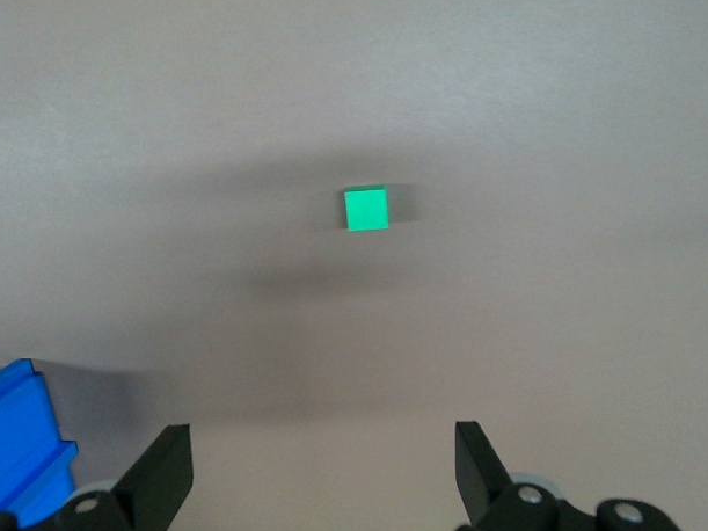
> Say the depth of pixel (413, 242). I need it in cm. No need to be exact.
Looks like 43 centimetres.
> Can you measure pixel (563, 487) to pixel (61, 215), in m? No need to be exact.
Around 0.62 metres.
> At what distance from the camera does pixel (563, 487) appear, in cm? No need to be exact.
Estimated at 50 centimetres.
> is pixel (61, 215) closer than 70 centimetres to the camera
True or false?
true
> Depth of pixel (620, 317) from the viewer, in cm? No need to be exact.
44 centimetres or so.
